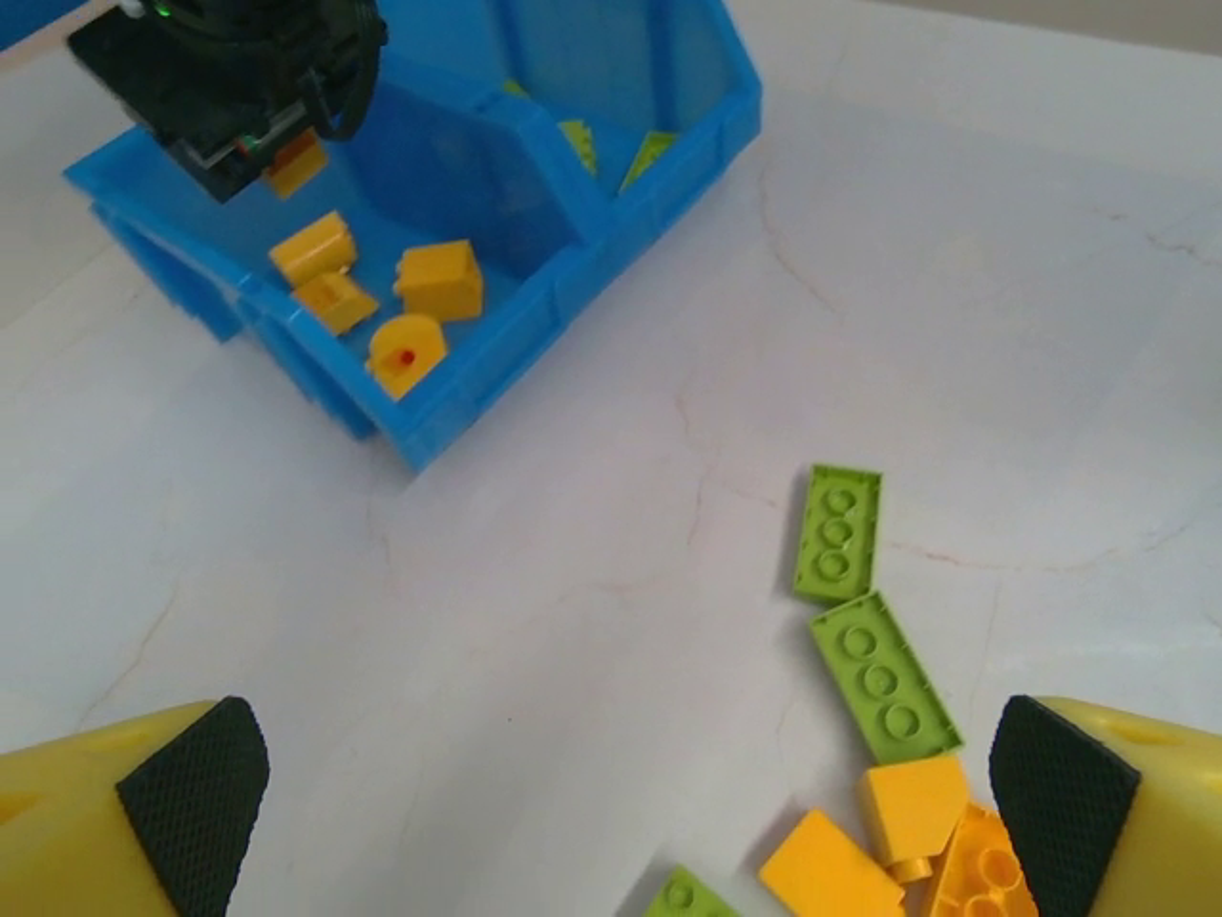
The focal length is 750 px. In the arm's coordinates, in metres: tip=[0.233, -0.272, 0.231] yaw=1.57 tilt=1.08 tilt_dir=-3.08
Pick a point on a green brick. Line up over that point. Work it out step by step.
Green brick: pixel (902, 717)
Spot straight below the gripper: (700, 900)
Error right in the image ≈ 0.080 m
Error up in the image ≈ 0.059 m
Image right, in the arm's axes = (cos(yaw), sin(yaw)) = (cos(1.57), sin(1.57)) = (0.001, 1.000)
Image up, in the arm's axes = (-sin(yaw), cos(yaw)) = (-1.000, 0.001)
Move = error right * image right + error up * image up = 0.080 * (0.001, 1.000) + 0.059 * (-1.000, 0.001) = (-0.059, 0.080) m
New position = tip + move = (0.233, -0.272) + (-0.059, 0.080) = (0.174, -0.192) m
Length of the move = sqrt((-0.059)^2 + 0.080^2) = 0.099 m
Lined up to begin with (within 0.02 m)? 0.099 >= 0.02, so no
